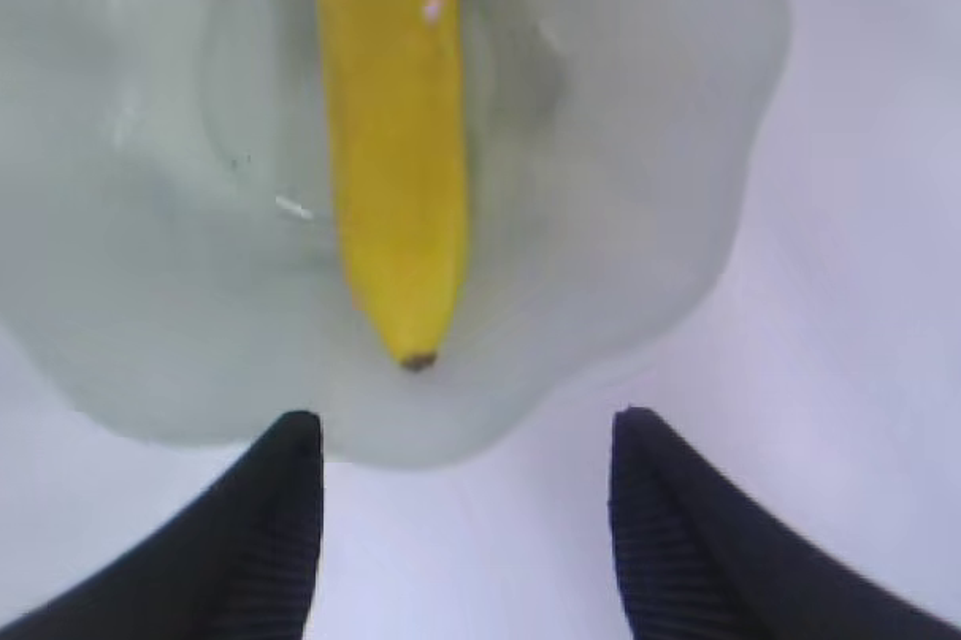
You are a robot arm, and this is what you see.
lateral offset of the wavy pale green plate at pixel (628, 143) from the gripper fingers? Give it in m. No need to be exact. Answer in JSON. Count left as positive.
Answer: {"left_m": -0.05}
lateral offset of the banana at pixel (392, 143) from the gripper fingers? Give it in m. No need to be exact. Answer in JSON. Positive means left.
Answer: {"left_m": 0.02}
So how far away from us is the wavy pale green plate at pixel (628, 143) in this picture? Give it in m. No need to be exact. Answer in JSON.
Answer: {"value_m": 0.24}
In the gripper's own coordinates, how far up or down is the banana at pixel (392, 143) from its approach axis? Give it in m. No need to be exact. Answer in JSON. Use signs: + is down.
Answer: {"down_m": -0.03}
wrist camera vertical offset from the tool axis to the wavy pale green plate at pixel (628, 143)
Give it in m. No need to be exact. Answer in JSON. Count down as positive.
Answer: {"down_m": -0.02}
